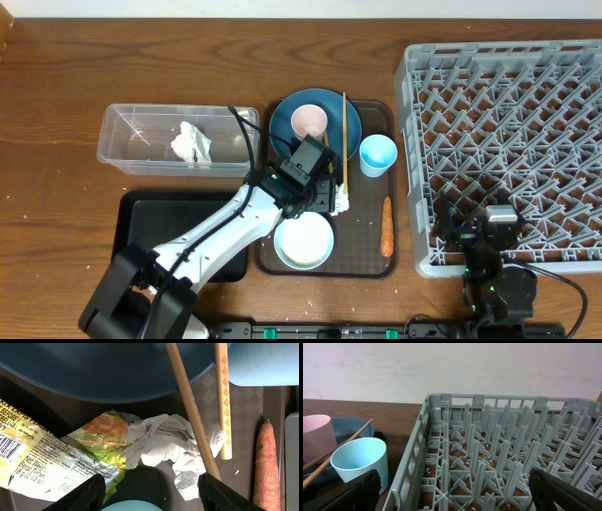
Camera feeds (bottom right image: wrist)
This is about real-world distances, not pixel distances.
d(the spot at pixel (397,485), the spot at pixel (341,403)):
58.7cm
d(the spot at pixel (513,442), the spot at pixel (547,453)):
7.9cm
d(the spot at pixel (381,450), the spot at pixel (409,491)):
8.8cm
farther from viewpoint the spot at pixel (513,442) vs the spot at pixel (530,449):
The spot at pixel (513,442)
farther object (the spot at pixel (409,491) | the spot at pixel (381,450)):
The spot at pixel (381,450)
